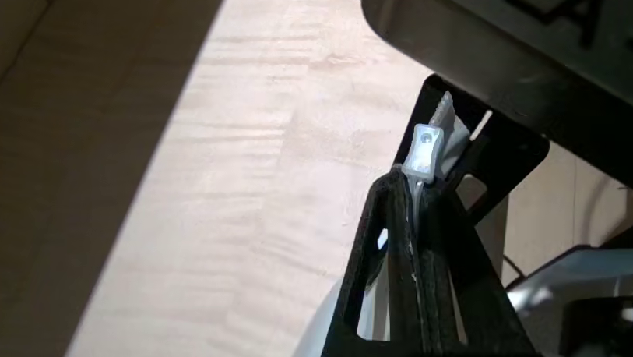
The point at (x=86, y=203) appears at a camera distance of 316 mm.
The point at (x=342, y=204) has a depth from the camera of 274 mm.
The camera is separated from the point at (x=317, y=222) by 272 mm.
